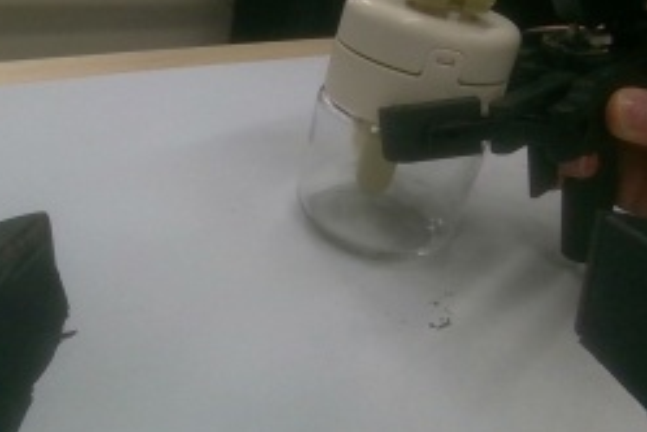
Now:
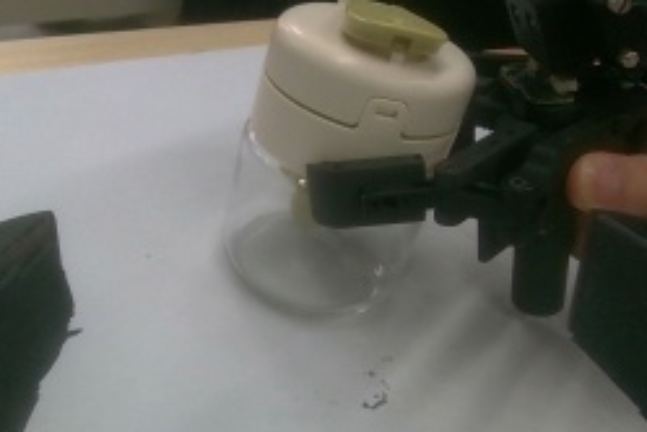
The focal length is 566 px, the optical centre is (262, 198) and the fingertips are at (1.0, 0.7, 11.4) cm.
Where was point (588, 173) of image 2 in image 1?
[624, 104]
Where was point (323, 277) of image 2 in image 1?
[389, 228]
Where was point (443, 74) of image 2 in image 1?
[492, 30]
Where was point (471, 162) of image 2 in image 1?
[521, 98]
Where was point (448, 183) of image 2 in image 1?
[501, 116]
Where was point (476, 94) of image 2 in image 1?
[522, 56]
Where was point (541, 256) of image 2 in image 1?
[586, 203]
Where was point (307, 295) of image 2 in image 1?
[376, 240]
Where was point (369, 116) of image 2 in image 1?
[431, 64]
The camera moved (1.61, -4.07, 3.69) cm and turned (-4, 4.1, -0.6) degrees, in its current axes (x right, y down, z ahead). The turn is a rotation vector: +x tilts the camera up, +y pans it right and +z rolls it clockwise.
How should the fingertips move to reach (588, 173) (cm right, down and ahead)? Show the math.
Same point in image 1: (624, 104)
Lens distortion: small
Corrected for the turn = (624, 104) rotated by (4, -4.1, 0.6) degrees = (575, 71)
Parallax in y = 71 - 173 = -102 px
Pixels from centre = 71 - 198 = -127 px
Depth = (focal length × move down - pixels from centre × move ahead) / parallax = (566 × (-4.07) - (-127) × 3.69) / (-102) = (-2303.62 - (-468.63)) / (-102) = -1834.99 / (-102) = 18.0 cm
Right of the camera = (x - centre x) × depth / focal length = (588 - 262) × 18.0 / 566 = 10.4 cm
Down from the camera = (y - centre y) × depth / focal length = (173 - 198) × 18.0 / 566 = -0.8 cm
Offset = (right, down, depth) - fingertips = (10.4, -0.8, 18.0) - (1.0, 0.7, 11.4) = (9.4, -1.5, 6.6) cm
Between the fingers? no
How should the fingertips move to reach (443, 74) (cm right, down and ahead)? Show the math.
Same point in image 1: (492, 30)
Lens distortion: small
Corrected for the turn = (492, 30) rotated by (4, -4.1, 0.6) degrees = (453, -7)
Parallax in y = -7 - 74 = -81 px
Pixels from centre = -7 - 198 = -205 px
Depth = (focal length × move down - pixels from centre × move ahead) / parallax = (566 × (-4.07) - (-205) × 3.69) / (-81) = (-2303.62 - (-756.45)) / (-81) = -1547.17 / (-81) = 19.1 cm
Right of the camera = (x - centre x) × depth / focal length = (443 - 262) × 19.1 / 566 = 6.1 cm
Down from the camera = (y - centre y) × depth / focal length = (74 - 198) × 19.1 / 566 = -4.2 cm
Offset = (right, down, depth) - fingertips = (6.1, -4.2, 19.1) - (1.0, 0.7, 11.4) = (5.1, -4.9, 7.7) cm
Between the fingers? no
